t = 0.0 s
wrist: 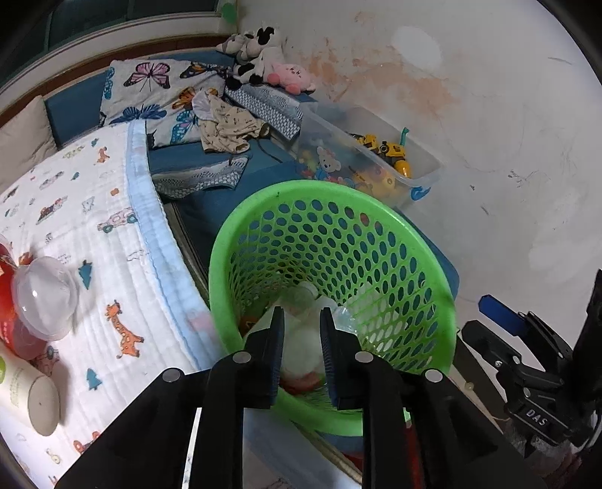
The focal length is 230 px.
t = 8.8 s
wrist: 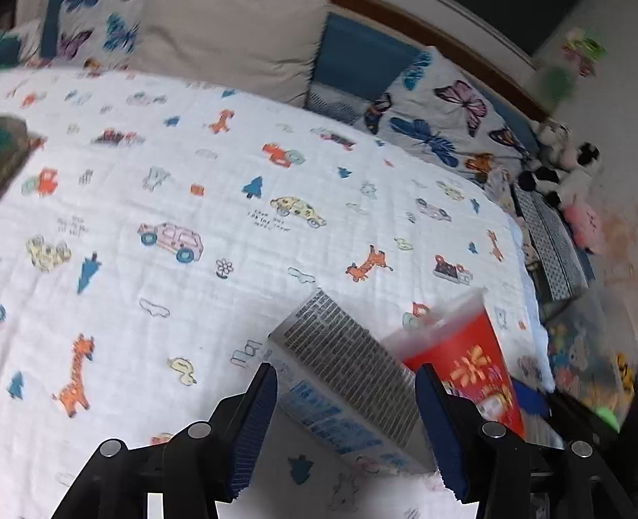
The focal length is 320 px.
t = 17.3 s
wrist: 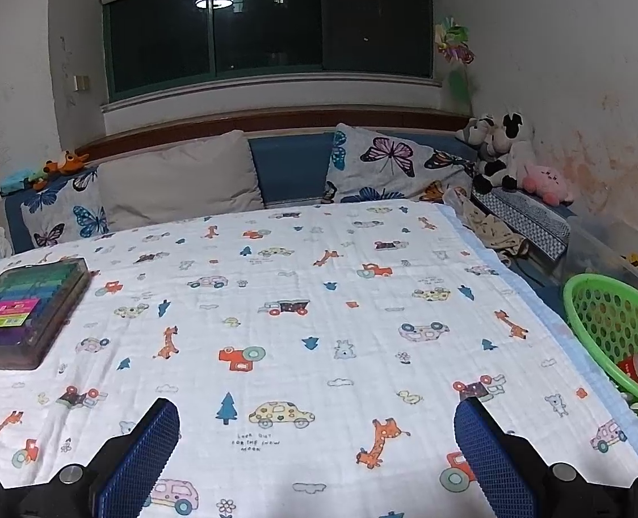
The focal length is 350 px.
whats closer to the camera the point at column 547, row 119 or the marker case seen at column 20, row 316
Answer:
The marker case seen at column 20, row 316
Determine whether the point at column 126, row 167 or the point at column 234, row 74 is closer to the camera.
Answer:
The point at column 126, row 167
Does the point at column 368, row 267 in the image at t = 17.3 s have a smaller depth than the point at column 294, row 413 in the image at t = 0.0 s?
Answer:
No
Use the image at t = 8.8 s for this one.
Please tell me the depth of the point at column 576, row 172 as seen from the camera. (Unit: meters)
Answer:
Roughly 0.886 m
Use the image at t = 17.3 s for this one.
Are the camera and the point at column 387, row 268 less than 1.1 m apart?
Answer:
Yes
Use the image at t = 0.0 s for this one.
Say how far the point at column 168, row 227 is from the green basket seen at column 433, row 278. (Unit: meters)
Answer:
Roughly 0.308 m
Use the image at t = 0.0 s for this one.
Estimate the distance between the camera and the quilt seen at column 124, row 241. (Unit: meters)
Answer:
Roughly 0.177 m
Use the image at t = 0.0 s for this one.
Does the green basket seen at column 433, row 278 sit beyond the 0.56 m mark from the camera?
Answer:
No
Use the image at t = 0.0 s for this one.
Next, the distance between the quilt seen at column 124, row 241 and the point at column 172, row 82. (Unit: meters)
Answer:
Roughly 0.957 m
